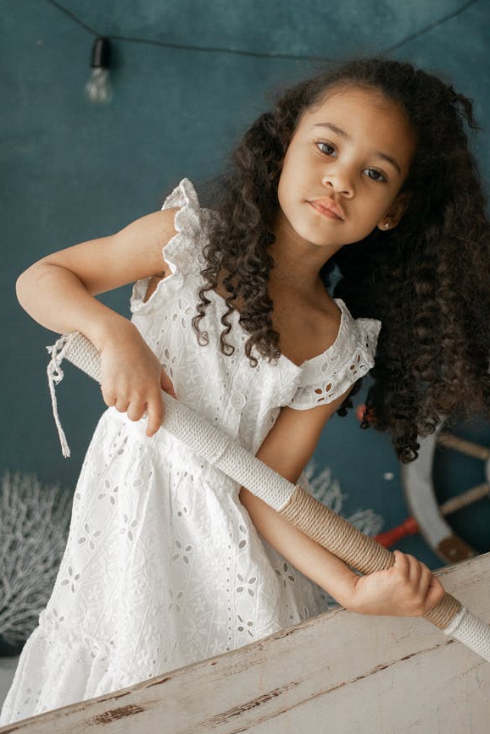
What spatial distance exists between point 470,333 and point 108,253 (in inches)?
20.5

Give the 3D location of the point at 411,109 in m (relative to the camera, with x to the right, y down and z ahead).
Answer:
(0.21, -0.32, 1.04)

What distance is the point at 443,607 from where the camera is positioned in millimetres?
967

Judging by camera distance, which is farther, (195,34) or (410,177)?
(195,34)

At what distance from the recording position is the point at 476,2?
6.60 ft

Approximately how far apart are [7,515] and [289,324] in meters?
1.12

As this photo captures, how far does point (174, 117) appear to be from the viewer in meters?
1.92

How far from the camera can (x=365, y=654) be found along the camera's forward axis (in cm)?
97

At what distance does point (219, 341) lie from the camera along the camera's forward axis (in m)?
1.04

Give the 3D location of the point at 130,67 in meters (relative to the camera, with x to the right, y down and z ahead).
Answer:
(-0.26, -0.67, 1.88)

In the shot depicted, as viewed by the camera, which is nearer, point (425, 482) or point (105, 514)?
point (105, 514)

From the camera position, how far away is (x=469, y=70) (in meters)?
2.04

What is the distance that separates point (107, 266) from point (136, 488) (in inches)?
11.1

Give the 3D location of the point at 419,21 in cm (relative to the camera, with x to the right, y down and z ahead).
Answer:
(42, -83, 198)

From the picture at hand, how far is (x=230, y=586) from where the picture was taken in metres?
1.04

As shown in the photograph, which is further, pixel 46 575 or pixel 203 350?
pixel 46 575

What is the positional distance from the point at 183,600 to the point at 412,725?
316 mm

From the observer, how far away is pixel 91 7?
1.84m

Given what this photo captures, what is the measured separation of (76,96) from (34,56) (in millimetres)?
120

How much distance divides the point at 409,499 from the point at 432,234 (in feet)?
3.63

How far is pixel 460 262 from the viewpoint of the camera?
1168mm
